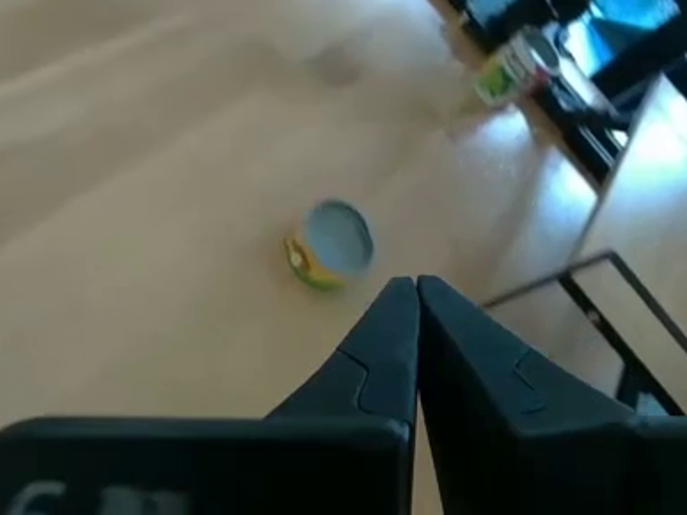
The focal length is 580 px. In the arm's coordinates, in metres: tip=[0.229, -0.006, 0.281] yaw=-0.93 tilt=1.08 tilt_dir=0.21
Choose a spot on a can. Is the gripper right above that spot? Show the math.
Can: pixel (327, 242)
Where the gripper would land: (43, 478)
Error right in the picture ≈ 0.146 m
Error up in the picture ≈ 0.172 m
Picture right, in the arm's axes = (cos(yaw), sin(yaw)) = (cos(-0.93), sin(-0.93)) = (0.598, -0.802)
Picture up, in the arm's axes = (-sin(yaw), cos(yaw)) = (0.802, 0.598)
Move = error right × picture right + error up × picture up = 0.146 × (0.598, -0.802) + 0.172 × (0.802, 0.598) = (0.225, -0.014) m
Target = tip + move = (0.229, -0.006) + (0.225, -0.014) = (0.454, -0.020) m
Distance to move = √(0.225² + (-0.014)²) = 0.225 m
Lined up (within 0.02 m)? 0.225 ≥ 0.02, so no
